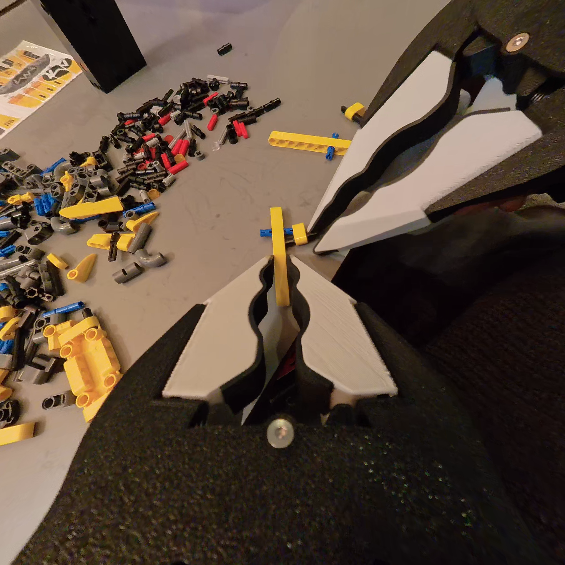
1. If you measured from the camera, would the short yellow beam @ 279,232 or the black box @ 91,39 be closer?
the short yellow beam
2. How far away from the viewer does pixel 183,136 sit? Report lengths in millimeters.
around 208 millimeters
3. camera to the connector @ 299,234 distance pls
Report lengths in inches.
around 6 inches
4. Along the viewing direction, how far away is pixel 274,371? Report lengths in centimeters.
around 13 centimeters
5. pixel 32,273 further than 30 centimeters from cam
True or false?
false
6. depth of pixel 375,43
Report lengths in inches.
around 9 inches
